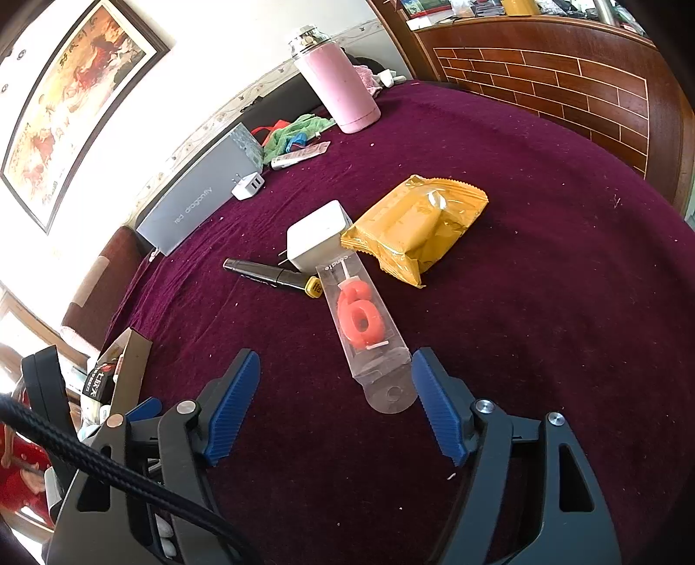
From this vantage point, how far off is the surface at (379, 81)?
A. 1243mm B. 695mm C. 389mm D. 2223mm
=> C
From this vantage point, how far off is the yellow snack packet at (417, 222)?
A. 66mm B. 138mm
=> B
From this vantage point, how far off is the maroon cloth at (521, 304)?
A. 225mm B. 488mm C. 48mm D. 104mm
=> D
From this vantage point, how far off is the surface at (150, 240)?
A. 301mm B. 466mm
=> B
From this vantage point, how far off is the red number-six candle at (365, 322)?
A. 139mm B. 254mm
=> A
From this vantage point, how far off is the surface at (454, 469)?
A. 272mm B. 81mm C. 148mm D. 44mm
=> B
